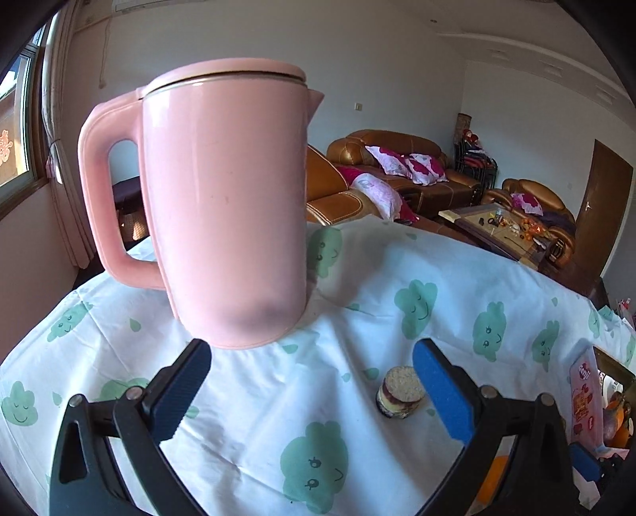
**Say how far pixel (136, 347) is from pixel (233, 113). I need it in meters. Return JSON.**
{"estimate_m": 0.202}

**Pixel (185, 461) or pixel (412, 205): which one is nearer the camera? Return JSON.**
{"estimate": "pixel (185, 461)"}

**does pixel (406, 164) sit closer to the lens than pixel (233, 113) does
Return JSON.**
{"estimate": false}

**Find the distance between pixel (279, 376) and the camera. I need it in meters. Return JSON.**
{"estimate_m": 0.176}

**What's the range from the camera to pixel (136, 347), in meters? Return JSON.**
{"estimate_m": 0.169}

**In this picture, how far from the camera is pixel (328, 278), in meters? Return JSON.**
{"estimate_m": 0.262}

